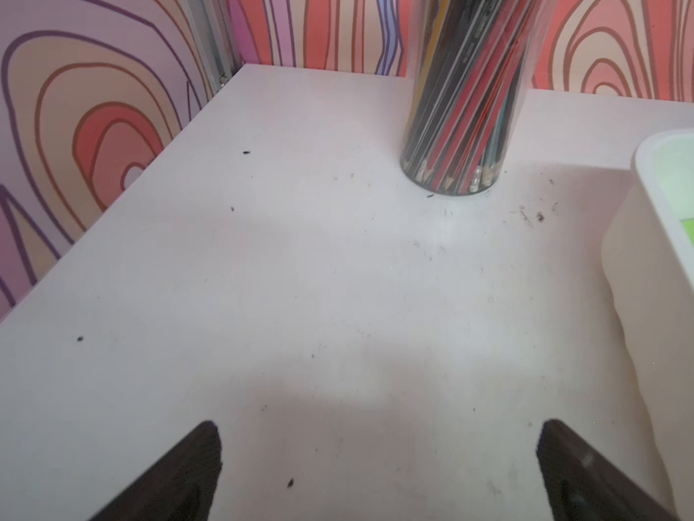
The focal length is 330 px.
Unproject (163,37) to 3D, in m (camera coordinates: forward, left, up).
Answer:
(0.335, 0.176, 0.204)

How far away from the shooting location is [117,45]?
29.0 centimetres

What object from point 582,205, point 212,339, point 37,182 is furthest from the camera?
point 37,182

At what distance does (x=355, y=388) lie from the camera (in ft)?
0.534

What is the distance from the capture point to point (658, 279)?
0.128 metres

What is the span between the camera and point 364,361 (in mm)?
170

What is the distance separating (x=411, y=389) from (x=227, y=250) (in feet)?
0.471

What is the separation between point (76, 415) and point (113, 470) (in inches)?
1.39

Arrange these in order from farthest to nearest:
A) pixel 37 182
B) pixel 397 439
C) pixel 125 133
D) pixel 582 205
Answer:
pixel 125 133
pixel 37 182
pixel 582 205
pixel 397 439

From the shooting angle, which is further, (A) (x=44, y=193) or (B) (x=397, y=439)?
(A) (x=44, y=193)

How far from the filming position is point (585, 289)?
0.603ft

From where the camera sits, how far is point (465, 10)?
171 millimetres

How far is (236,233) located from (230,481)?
14.0 centimetres

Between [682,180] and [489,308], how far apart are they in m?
0.131

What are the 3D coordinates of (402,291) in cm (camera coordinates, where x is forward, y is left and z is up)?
(19.4, -3.5, -1.8)

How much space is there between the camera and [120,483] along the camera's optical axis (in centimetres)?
14.9

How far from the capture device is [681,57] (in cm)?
32.0

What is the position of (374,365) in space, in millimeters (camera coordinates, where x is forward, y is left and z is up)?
(169, -15, -51)

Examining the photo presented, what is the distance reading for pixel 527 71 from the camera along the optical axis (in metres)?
0.195

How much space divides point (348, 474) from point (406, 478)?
0.081 ft

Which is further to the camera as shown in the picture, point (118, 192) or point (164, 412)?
point (118, 192)

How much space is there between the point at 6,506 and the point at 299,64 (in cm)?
42.4

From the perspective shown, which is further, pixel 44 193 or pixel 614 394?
pixel 44 193
